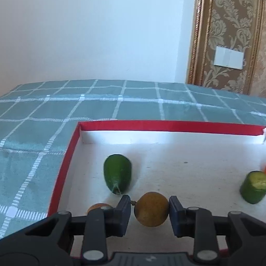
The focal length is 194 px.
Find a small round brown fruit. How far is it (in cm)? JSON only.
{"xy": [151, 209], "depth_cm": 13.6}
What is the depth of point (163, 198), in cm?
14.4
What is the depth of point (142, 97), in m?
0.440
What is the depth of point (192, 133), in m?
0.276
